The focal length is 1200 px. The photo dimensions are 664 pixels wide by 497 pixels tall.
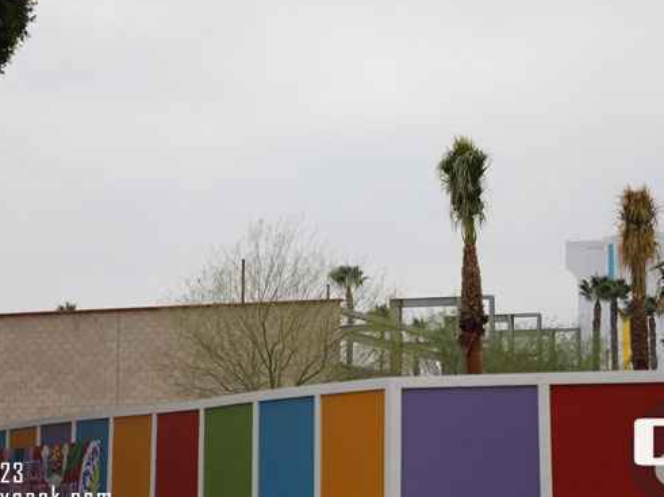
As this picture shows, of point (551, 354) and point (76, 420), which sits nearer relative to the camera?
point (76, 420)

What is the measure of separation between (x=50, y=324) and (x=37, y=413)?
3.14m

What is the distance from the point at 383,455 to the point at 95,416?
7605 mm

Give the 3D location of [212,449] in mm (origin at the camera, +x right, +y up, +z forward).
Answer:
(-1499, -2531, 15096)

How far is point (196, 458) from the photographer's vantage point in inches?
609

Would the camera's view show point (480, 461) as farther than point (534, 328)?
No

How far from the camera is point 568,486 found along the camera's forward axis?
11.3m

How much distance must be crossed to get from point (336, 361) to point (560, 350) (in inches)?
461

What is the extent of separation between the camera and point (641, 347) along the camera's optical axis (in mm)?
34175

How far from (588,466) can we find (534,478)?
0.53 m

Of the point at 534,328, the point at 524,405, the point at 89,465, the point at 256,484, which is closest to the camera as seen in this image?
the point at 524,405

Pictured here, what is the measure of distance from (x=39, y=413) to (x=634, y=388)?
33658 mm

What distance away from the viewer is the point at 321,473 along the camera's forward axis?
12857mm

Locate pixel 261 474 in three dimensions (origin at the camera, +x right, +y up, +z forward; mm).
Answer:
(-815, -2625, 13877)

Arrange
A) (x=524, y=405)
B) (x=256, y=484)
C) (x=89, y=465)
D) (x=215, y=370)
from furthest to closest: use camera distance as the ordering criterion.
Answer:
(x=215, y=370)
(x=89, y=465)
(x=256, y=484)
(x=524, y=405)

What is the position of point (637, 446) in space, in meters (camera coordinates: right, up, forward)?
(2.86, -1.85, 11.18)

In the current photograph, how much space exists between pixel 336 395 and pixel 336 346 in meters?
23.4

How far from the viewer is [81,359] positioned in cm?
4149

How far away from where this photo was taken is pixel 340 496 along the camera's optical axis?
12564mm

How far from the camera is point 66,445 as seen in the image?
1909 cm

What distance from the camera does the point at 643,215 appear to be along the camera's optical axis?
35.2 metres

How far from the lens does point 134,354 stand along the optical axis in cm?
4082

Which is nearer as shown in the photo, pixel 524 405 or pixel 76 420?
pixel 524 405
